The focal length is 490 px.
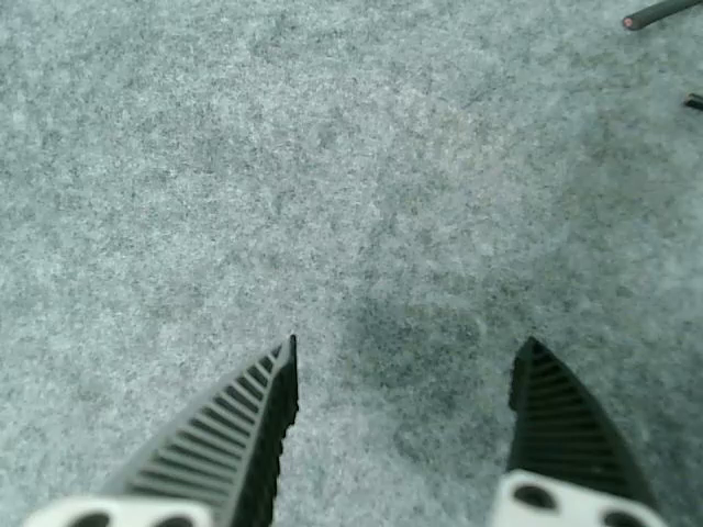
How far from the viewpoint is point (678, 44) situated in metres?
0.138

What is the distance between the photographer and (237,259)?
0.490 feet

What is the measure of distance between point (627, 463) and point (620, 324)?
2.48 inches

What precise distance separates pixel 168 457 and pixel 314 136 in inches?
3.84

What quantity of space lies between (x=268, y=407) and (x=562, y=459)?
5.5cm

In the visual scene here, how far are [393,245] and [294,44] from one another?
0.068 meters

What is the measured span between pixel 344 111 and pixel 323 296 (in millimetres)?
55

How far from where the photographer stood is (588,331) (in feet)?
0.451

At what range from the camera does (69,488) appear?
5.97 inches

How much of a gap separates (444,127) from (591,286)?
0.061 m

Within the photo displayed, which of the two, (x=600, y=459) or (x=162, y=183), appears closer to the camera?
(x=600, y=459)

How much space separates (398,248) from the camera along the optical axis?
0.472 ft

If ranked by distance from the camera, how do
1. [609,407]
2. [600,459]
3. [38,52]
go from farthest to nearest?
[38,52] > [609,407] > [600,459]

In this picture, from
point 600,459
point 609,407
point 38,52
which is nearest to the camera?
point 600,459

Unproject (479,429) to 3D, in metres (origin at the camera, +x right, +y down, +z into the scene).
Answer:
(0.036, 0.046, 0.139)

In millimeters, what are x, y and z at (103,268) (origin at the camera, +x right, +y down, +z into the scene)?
(-76, 1, 154)

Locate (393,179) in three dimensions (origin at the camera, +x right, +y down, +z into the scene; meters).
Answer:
(0.013, -0.025, 0.145)

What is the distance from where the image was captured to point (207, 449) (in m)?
0.088

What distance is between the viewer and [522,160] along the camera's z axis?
141mm

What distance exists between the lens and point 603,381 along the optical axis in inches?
5.37

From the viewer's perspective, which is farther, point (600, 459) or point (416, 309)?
point (416, 309)

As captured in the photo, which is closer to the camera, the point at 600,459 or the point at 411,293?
the point at 600,459

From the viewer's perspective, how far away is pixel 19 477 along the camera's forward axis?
0.506ft
